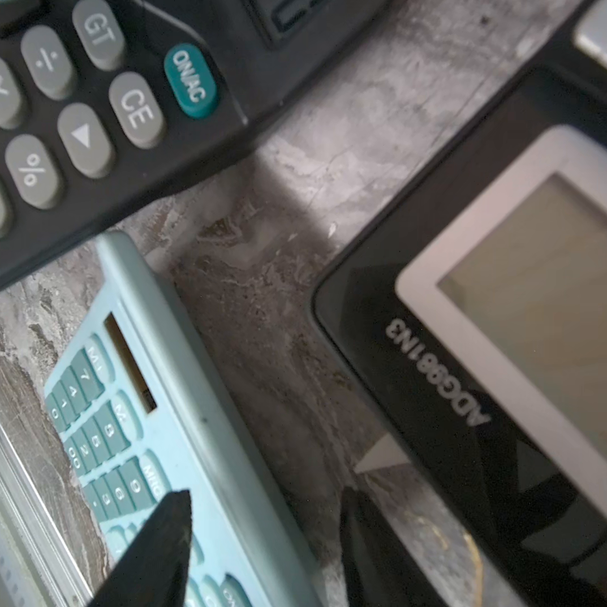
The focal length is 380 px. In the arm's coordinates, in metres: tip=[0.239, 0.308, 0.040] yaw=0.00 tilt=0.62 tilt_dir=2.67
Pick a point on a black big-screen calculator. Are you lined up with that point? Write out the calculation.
Black big-screen calculator: pixel (599, 370)
Going straight down, the gripper lands at: (322, 448)
Offset right in the image ~ 0.055 m
Offset up in the image ~ 0.049 m
Image right, in the arm's axes = (cos(yaw), sin(yaw)) = (cos(0.00), sin(0.00)) = (1.000, 0.000)
Image up, in the arm's axes = (-sin(yaw), cos(yaw)) = (0.000, 1.000)
Move = offset right * image right + offset up * image up = 0.055 * (1.000, 0.000) + 0.049 * (0.000, 1.000) = (0.055, 0.049) m
New position = tip + move = (0.239, 0.308) + (0.055, 0.049) = (0.294, 0.357) m
Distance to move = sqrt(0.055**2 + 0.049**2) = 0.074 m
Lined up (within 0.02 m)? 0.074 >= 0.02, so no
